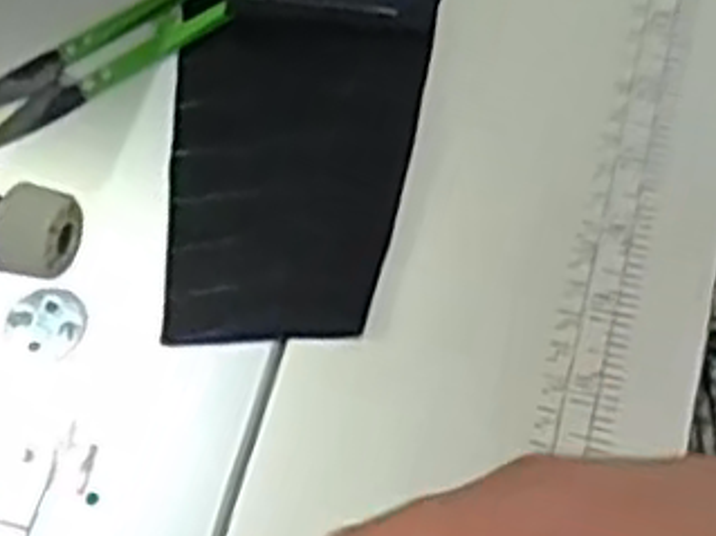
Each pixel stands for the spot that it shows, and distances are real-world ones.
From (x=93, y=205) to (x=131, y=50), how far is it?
2.09 inches

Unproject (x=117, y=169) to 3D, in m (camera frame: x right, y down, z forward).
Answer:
(-0.075, -0.031, 0.438)

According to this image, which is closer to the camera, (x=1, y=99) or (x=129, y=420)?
(x=129, y=420)

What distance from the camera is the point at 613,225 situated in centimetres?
40.5

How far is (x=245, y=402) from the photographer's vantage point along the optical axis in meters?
0.405

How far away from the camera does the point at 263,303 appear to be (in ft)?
1.349

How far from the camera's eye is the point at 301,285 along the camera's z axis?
412 mm

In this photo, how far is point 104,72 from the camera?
448 millimetres

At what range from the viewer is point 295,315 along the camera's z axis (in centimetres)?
40.8

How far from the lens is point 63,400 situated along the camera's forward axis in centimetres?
40.9

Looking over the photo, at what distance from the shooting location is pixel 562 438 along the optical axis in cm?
38.5

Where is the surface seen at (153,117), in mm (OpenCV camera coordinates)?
(-65, -48, 443)

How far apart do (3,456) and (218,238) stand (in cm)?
8.7

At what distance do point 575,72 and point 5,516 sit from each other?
21.3 centimetres

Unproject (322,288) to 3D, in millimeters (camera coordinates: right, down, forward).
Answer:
(-10, 6, 410)

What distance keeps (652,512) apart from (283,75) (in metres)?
0.214

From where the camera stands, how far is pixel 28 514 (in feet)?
1.308

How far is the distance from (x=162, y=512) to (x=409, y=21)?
0.171 metres

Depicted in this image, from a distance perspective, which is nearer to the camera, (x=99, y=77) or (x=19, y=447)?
(x=19, y=447)

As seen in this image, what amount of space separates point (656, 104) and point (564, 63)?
3.2cm
